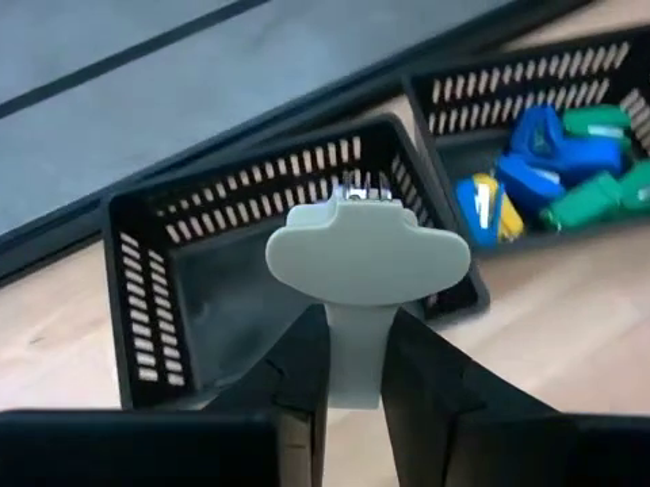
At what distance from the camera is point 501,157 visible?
0.834 feet

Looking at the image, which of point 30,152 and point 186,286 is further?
point 30,152

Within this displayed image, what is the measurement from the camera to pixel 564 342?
0.227 metres

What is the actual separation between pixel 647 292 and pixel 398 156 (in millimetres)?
153

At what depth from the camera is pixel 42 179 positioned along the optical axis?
3.523ft

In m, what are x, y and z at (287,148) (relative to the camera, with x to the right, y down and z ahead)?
(-0.019, -0.048, 0.222)

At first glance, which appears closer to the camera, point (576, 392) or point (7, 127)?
point (576, 392)

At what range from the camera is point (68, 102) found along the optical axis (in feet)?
3.884

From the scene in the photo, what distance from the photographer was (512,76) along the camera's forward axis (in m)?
0.253

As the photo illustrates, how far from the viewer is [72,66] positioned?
1231 mm

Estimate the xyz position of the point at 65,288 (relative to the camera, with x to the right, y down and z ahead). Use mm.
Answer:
(-149, 26, 246)

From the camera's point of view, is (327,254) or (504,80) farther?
(504,80)

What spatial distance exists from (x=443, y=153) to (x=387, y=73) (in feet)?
0.215

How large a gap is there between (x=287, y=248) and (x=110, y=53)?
1426mm

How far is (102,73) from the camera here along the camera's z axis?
1225 millimetres

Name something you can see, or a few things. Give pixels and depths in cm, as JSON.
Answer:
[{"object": "pale staple remover", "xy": [366, 260], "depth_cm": 8.7}]

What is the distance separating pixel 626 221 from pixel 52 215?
319 mm

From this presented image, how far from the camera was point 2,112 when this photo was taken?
117.3 centimetres
